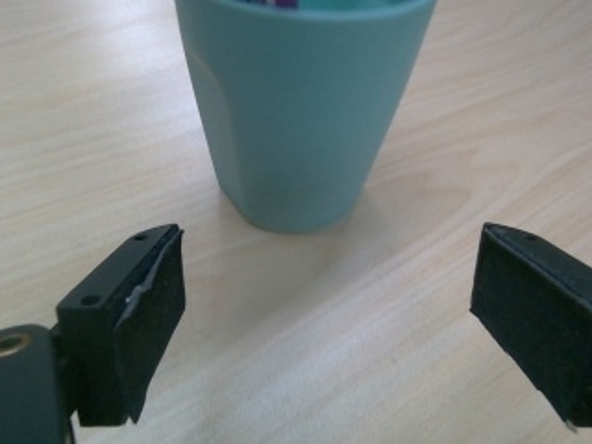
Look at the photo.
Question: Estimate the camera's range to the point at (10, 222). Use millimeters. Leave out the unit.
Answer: 174

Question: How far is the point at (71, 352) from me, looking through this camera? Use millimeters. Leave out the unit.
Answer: 64

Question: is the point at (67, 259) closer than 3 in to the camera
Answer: no

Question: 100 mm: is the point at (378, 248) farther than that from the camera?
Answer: yes

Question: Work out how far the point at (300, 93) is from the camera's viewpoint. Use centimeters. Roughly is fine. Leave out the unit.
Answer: 12

